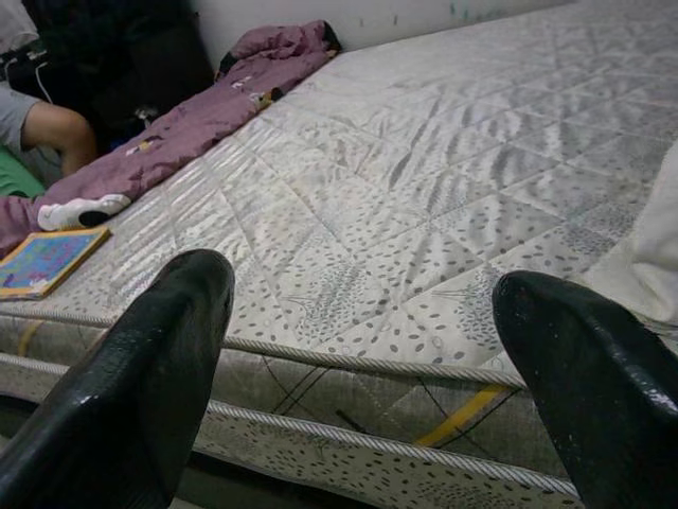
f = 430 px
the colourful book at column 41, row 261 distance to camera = 29 in
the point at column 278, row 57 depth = 62 in
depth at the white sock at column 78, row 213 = 32 in
